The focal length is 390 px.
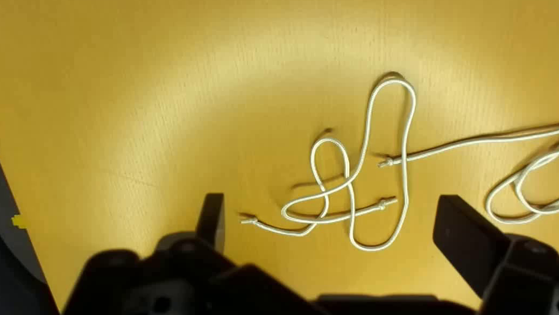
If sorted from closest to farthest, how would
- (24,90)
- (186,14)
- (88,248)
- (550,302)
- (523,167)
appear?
(550,302) → (186,14) → (24,90) → (523,167) → (88,248)

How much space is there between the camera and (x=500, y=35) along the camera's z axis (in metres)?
0.454

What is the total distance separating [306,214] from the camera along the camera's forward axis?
577 mm

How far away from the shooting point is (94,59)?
462mm

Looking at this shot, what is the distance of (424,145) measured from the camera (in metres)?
0.521

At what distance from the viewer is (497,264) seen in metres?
0.112

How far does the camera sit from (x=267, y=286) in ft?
0.299

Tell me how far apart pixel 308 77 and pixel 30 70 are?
33.9 centimetres

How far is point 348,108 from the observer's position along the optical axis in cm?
49.6

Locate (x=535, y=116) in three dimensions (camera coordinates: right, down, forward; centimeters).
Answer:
(31.1, -5.1, 50.1)

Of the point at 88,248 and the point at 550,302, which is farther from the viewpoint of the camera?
the point at 88,248

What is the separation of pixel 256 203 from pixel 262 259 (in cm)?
10.8

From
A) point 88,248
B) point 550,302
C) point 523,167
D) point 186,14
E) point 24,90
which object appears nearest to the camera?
point 550,302

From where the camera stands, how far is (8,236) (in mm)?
689

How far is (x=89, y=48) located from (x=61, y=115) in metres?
0.103

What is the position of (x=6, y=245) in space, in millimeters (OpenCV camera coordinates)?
(-503, 162, 701)

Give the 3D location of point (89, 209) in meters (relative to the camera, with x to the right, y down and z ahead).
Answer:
(-0.283, 0.077, 0.572)

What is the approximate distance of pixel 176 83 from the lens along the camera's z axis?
0.478 m

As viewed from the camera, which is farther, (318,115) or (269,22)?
(318,115)

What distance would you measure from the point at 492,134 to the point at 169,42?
413 millimetres

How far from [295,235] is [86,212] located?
313 mm

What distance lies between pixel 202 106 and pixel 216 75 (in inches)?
1.82

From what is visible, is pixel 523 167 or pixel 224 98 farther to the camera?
pixel 523 167
